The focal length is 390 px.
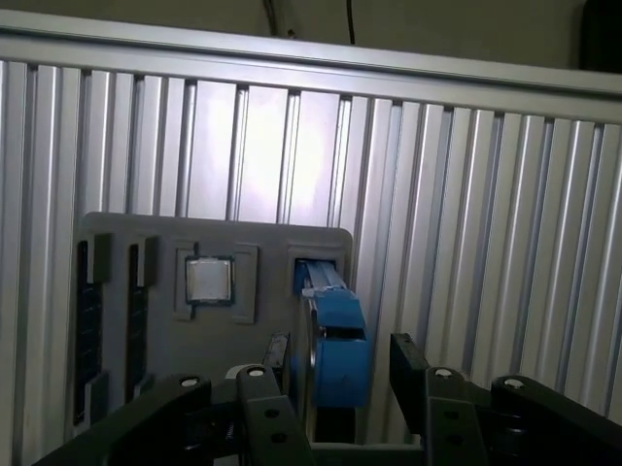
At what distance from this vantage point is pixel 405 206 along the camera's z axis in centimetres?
29.7

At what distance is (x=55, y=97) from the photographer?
0.940 feet

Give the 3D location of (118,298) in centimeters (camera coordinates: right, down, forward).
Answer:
(-14.6, 4.6, 28.8)

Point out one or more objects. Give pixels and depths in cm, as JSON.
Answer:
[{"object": "disk", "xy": [333, 309], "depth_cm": 14.4}]

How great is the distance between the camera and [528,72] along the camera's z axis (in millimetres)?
289

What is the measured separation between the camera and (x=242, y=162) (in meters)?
0.292

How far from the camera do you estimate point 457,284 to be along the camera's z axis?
303 mm

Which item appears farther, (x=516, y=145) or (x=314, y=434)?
(x=516, y=145)

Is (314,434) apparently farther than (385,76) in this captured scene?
No

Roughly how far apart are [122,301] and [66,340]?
0.063m

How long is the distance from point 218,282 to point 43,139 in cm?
17.3

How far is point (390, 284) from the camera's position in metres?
0.301

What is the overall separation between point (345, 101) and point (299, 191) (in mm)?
77

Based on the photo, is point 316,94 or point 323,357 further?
point 316,94

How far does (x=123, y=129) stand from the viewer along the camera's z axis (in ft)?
0.948

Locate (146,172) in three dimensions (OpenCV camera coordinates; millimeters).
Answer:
(-126, -50, 291)

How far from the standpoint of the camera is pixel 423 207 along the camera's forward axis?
0.974 ft
